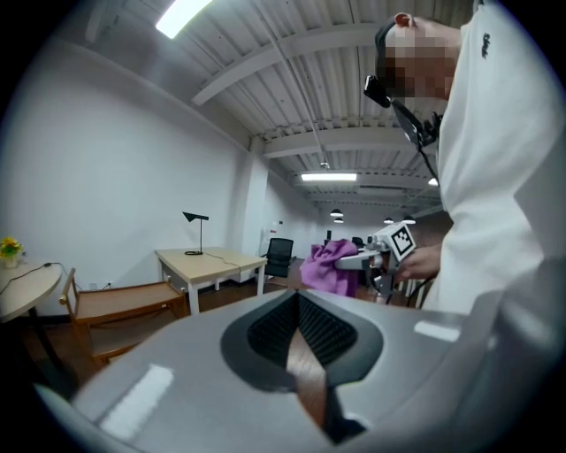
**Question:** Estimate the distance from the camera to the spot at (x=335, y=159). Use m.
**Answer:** 3.23 metres

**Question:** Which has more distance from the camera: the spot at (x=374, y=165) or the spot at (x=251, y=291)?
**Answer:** the spot at (x=374, y=165)

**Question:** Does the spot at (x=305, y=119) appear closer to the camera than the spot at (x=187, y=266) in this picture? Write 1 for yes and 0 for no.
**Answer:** 0

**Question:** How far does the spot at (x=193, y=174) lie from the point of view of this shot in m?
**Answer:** 1.55 metres

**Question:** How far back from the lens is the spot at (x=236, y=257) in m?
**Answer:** 1.50 metres

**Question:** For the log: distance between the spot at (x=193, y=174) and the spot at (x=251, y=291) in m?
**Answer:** 2.04 metres

